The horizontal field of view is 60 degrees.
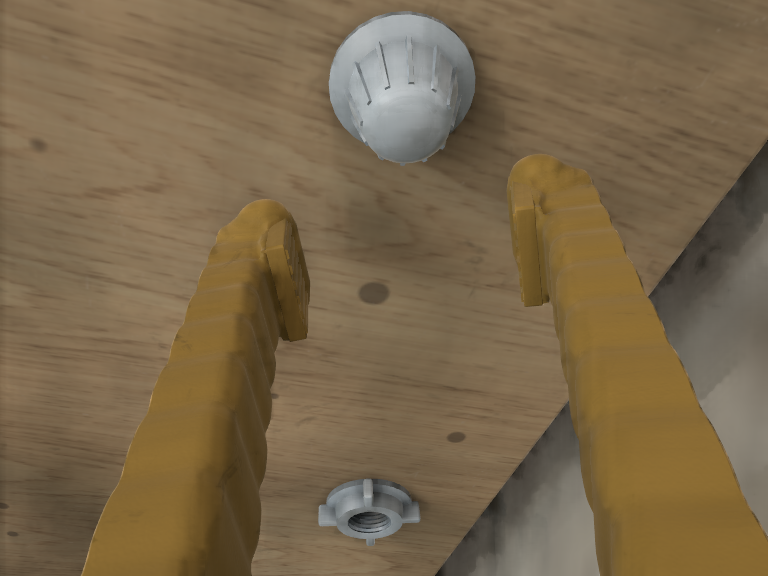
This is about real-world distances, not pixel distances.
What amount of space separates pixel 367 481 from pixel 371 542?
6.2 cm

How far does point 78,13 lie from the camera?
225 millimetres

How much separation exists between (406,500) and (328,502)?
0.05m

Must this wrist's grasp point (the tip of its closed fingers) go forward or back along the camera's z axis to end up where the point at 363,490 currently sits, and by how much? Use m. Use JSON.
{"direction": "forward", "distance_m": 0.191}

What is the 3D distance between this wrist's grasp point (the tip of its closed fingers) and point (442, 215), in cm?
6.1

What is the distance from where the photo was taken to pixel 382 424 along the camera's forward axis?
39.3cm

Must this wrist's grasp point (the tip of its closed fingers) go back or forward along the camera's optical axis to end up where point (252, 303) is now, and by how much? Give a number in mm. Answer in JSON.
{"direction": "back", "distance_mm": 61}

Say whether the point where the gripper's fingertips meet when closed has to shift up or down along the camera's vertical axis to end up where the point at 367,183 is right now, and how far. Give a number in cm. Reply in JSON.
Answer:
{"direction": "up", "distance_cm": 2.6}

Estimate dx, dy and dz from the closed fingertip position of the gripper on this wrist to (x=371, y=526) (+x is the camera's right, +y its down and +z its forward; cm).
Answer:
(-1.6, 18.1, 22.3)

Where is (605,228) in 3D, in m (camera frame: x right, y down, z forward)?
(0.058, -0.015, 0.173)

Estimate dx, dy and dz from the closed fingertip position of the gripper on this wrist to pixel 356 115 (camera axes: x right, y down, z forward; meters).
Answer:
(-0.017, -0.041, -0.006)

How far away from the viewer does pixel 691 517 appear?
81 mm

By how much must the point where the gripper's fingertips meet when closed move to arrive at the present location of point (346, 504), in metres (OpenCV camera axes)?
(-0.032, 0.159, 0.200)

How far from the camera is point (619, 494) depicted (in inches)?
3.50

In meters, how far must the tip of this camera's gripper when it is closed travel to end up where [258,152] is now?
0.07

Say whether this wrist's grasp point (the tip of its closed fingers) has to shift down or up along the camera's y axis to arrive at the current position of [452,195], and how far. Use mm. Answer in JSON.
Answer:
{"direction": "up", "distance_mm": 22}

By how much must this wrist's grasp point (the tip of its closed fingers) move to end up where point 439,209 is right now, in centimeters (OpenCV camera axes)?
(1.7, -1.6, 5.4)

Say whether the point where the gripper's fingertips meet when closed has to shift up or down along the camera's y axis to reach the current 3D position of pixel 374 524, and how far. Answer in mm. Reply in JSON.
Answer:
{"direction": "down", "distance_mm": 180}

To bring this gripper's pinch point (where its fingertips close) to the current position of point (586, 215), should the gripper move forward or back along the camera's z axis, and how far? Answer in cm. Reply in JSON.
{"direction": "back", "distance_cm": 5.2}
